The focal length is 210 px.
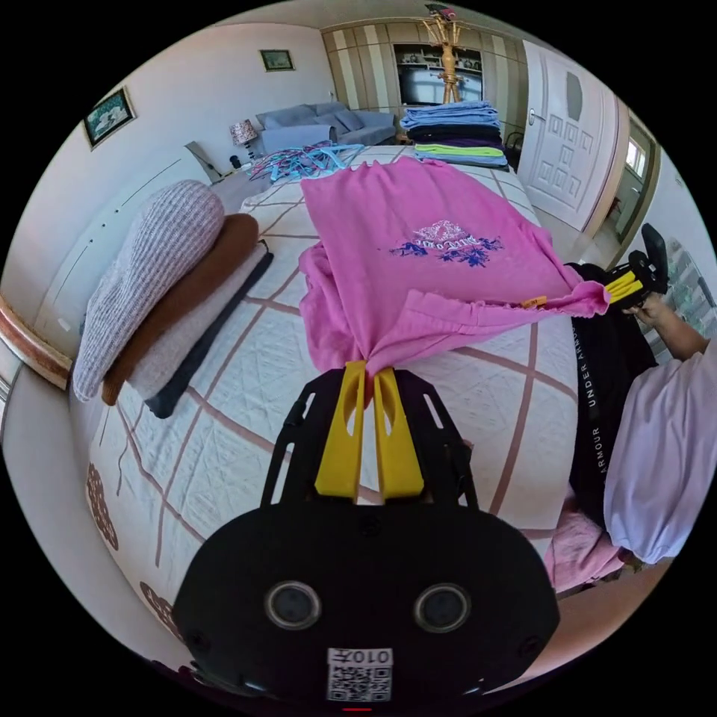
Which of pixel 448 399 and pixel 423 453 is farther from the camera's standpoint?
pixel 448 399

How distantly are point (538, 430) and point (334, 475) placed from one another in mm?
294

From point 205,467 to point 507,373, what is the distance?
481 millimetres

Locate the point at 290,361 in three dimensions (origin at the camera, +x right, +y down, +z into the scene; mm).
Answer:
(-107, -7, 310)

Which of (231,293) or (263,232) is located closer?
(231,293)

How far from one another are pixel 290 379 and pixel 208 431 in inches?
6.79

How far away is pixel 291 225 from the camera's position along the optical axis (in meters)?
0.491

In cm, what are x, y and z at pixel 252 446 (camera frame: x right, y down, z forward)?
(-15.5, 11.5, 26.4)

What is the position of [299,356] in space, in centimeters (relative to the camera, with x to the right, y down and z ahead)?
(-9.4, -1.4, 31.0)

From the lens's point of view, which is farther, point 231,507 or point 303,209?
point 303,209

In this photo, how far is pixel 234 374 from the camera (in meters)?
0.315

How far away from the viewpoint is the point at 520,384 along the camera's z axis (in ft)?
0.791

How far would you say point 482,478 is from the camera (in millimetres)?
204

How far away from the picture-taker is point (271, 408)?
0.931 feet

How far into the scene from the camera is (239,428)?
0.909ft

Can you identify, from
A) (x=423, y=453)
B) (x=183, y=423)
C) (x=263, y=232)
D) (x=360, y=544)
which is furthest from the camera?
(x=263, y=232)

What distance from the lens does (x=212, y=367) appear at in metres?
0.328

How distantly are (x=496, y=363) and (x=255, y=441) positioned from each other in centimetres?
35.8

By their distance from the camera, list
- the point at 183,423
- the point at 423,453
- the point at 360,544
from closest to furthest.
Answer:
1. the point at 360,544
2. the point at 423,453
3. the point at 183,423

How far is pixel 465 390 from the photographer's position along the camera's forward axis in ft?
0.824

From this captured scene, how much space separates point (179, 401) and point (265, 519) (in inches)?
16.41

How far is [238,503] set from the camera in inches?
9.14
